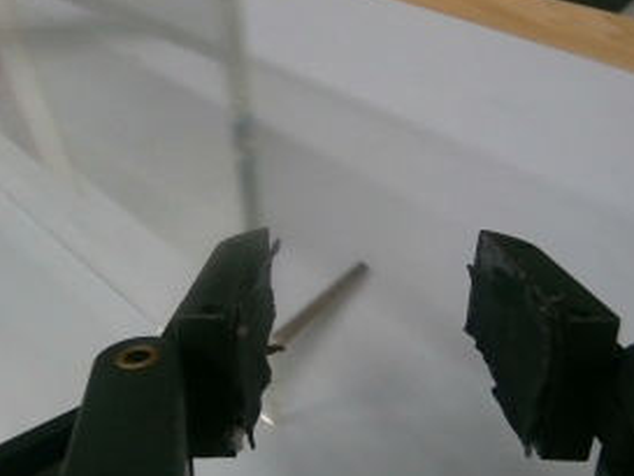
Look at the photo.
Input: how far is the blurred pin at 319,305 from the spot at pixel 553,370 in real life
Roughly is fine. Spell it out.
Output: Five inches.
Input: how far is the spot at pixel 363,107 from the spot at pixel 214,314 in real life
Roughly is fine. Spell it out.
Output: Nine inches.
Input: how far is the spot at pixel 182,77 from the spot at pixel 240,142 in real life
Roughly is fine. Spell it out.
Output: Three inches.
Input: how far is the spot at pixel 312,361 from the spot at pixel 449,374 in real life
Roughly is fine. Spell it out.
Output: Two inches.
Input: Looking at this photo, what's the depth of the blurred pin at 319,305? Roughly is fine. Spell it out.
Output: Eight inches.
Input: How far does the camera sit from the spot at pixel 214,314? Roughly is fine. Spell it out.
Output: Three inches.
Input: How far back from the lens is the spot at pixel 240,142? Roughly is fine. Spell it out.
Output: Ten inches.
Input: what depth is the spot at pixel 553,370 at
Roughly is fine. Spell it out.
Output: Three inches.
